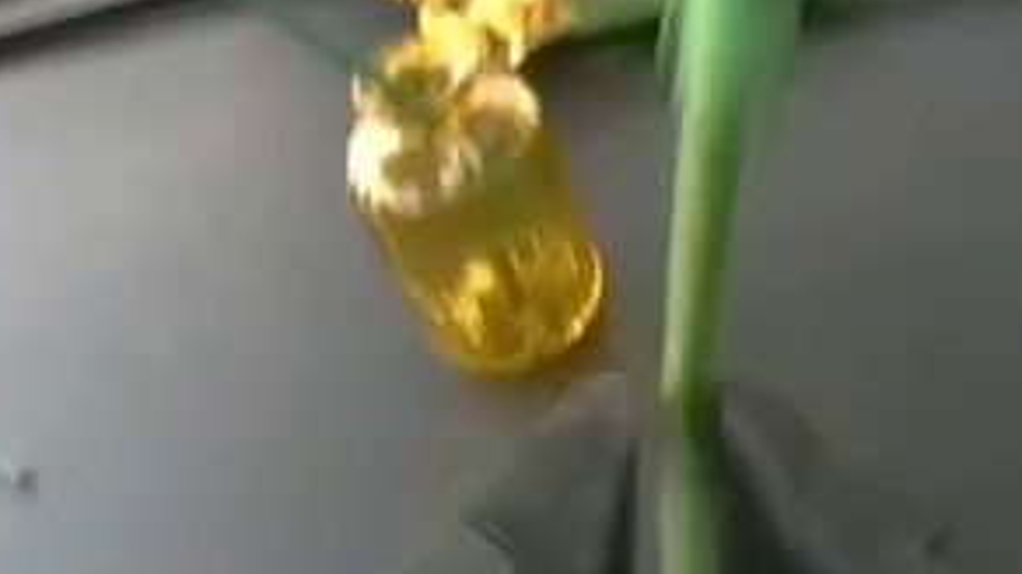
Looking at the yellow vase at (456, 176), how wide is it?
5.6 centimetres.
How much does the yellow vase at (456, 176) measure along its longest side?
10.4 centimetres.
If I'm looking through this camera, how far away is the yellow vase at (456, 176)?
31.1 centimetres.
